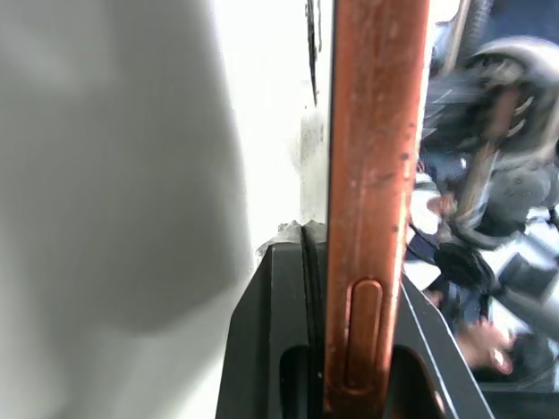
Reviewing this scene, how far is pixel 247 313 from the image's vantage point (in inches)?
2.68

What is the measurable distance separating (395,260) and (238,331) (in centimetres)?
3.2

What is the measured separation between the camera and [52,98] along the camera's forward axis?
0.071m

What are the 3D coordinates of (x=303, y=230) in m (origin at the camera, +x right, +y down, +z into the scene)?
(0.006, 0.006, 0.092)

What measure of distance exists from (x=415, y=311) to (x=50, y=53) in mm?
90

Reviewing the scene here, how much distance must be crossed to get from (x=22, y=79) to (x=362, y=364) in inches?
3.24

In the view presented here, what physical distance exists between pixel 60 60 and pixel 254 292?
0.063 metres

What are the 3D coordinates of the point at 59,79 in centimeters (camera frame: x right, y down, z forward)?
(-4.5, -2.7, 7.2)

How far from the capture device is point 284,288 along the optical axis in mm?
68

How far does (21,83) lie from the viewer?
6.8 centimetres

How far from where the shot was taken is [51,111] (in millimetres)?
71

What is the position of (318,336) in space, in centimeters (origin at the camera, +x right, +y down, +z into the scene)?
(0.7, 2.2, 6.1)

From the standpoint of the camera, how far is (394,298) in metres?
0.056

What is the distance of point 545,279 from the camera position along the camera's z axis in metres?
0.311

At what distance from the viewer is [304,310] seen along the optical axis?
65mm

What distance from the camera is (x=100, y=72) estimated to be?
7.9cm
